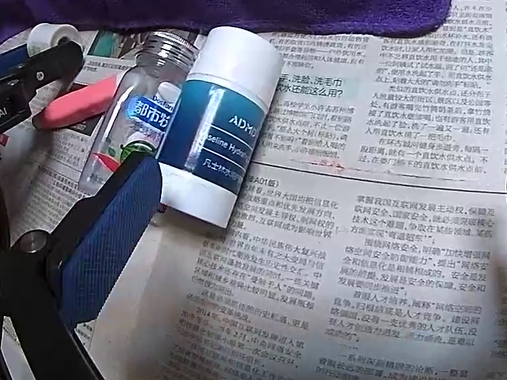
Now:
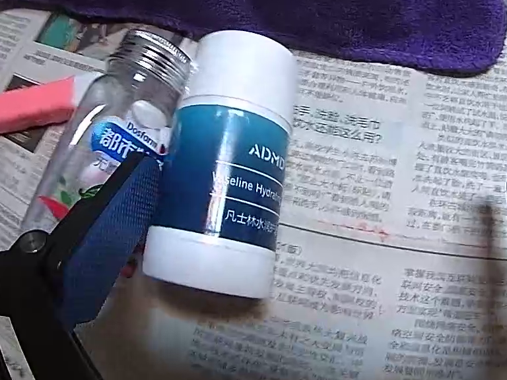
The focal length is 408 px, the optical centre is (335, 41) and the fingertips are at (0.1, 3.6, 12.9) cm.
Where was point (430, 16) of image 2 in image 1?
out of view
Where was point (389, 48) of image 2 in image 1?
[350, 20]
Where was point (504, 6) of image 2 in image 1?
out of view
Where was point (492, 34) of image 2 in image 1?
out of view
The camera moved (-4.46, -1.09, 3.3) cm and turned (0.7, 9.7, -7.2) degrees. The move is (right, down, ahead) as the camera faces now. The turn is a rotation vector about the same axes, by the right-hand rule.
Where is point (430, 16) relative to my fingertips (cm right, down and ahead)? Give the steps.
Same point in image 1: out of view, so can't triangulate
Estimated depth ≈ 15.2 cm
Right of the camera = (x - centre x) × depth / focal length = (430 - 335) × 15.2 / 408 = 3.5 cm
Down from the camera = (y - centre y) × depth / focal length = (16 - 41) × 15.2 / 408 = -0.9 cm
Offset = (right, down, depth) - fingertips = (3.5, -0.9, 15.2) - (0.1, 3.6, 12.9) = (3.4, -4.5, 2.3) cm
Is that point where the fingertips would close? no
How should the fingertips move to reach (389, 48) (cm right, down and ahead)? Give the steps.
Same point in image 1: (350, 20)
Lens distortion: small
With the camera's turn undone = (350, 20) rotated by (-0.7, -9.7, 7.2) degrees = (283, 23)
Parallax in x = 283 - 389 = -106 px
Pixels from centre = 283 - 335 = -52 px
Depth = (focal length × move right - pixels from centre × move ahead) / parallax = (408 × (-4.46) - (-52) × 3.3) / (-106) = (-1819.68 - (-171.6)) / (-106) = -1648.08 / (-106) = 15.5 cm
Right of the camera = (x - centre x) × depth / focal length = (389 - 335) × 15.5 / 408 = 2.1 cm
Down from the camera = (y - centre y) × depth / focal length = (48 - 41) × 15.5 / 408 = 0.3 cm
Offset = (right, down, depth) - fingertips = (2.1, 0.3, 15.5) - (0.1, 3.6, 12.9) = (2.0, -3.3, 2.6) cm
Is that point where the fingertips would close? no
